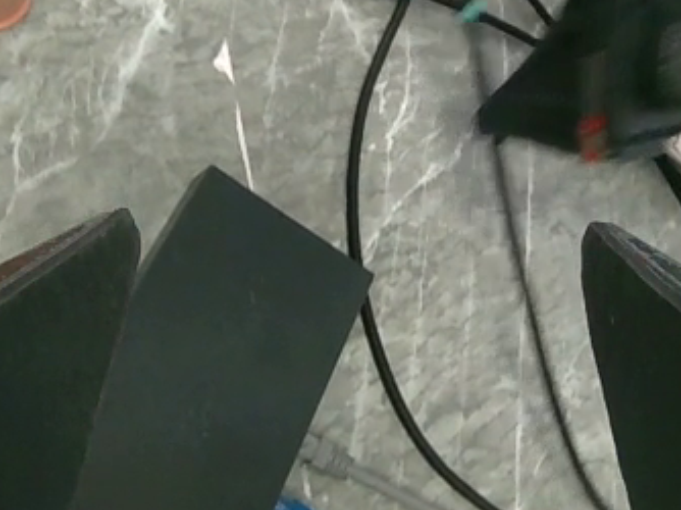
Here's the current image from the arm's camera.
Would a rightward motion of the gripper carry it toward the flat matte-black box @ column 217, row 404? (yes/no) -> No.
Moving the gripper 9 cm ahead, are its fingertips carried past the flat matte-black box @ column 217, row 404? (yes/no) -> Yes.
